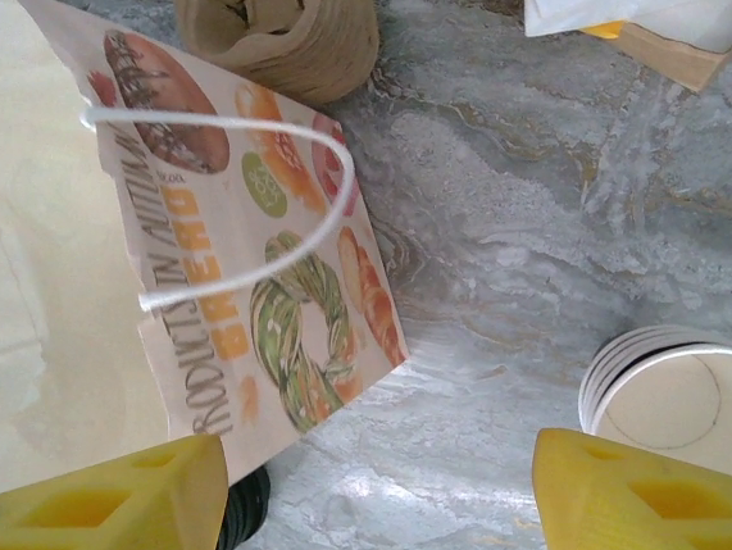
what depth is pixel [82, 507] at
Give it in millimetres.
That's 73 mm.
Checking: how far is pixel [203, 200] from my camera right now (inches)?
Approximately 8.4 in.
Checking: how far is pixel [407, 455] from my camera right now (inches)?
Somewhere near 16.3 in.
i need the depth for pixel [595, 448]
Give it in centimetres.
Approximately 8.1 cm.
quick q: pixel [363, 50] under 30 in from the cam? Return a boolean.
true
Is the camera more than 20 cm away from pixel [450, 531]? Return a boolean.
true
